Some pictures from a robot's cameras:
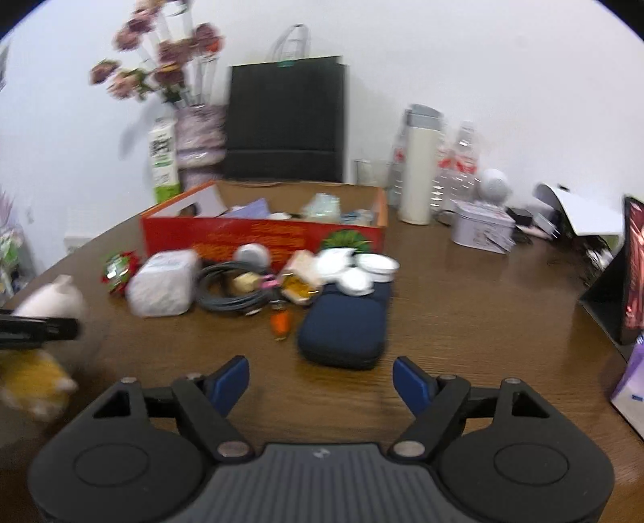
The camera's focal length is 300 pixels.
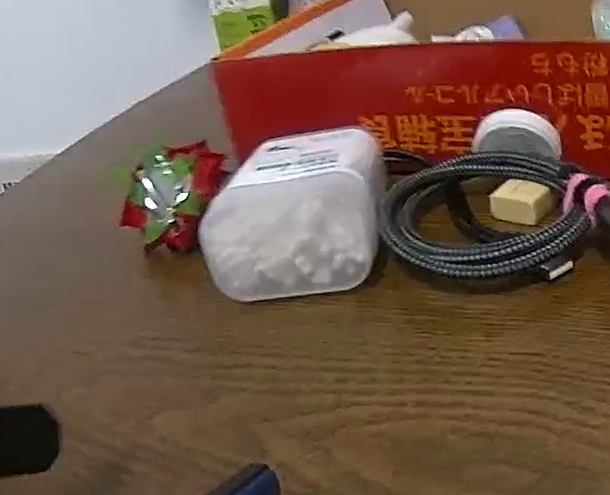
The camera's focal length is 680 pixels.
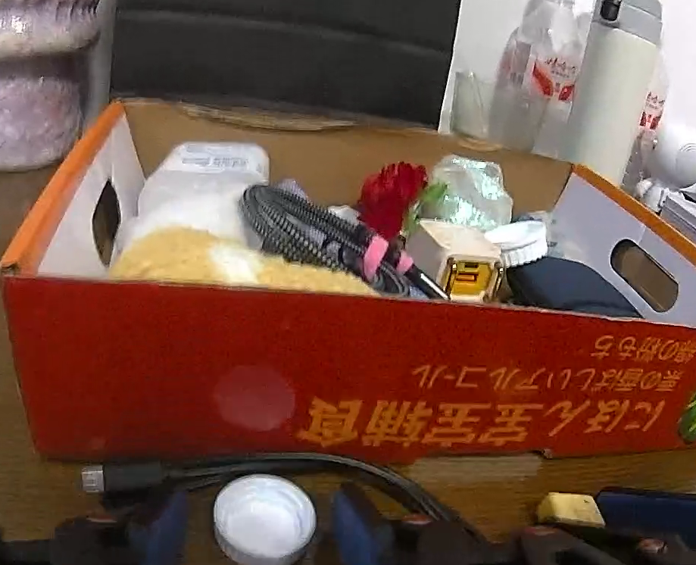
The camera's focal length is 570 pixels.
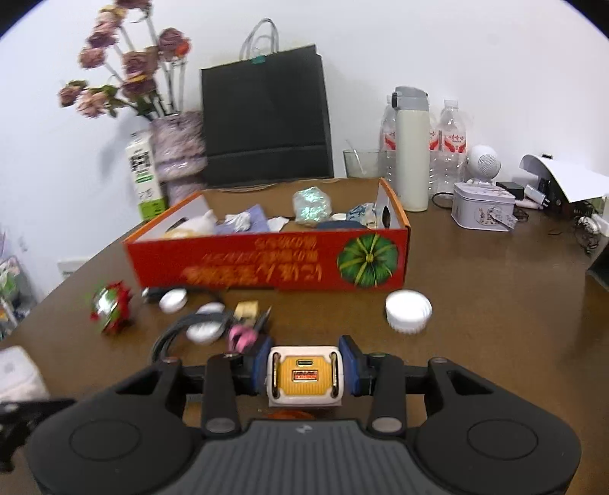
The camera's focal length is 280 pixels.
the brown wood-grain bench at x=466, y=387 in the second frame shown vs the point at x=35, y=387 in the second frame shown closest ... The brown wood-grain bench at x=466, y=387 in the second frame shown.
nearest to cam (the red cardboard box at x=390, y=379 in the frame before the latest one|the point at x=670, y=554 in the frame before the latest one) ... The point at x=670, y=554 in the frame before the latest one.
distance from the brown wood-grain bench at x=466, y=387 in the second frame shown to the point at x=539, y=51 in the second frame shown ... 15.6 centimetres.
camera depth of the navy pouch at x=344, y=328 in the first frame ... 23.7 centimetres.
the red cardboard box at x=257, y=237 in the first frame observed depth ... 33.1 centimetres.
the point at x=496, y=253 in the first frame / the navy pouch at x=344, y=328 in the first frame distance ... 36.4 centimetres.
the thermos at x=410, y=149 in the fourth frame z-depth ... 43.3 centimetres.
